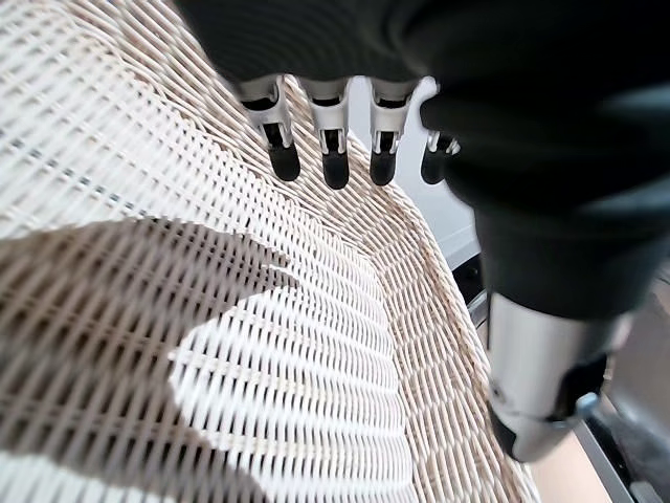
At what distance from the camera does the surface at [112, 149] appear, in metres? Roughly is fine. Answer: 0.15 m
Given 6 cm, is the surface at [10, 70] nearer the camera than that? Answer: no
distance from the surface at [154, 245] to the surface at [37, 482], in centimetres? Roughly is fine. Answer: 9 cm
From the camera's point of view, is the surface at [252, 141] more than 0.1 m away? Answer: yes
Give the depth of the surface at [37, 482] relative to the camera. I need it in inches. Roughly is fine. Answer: 3 in
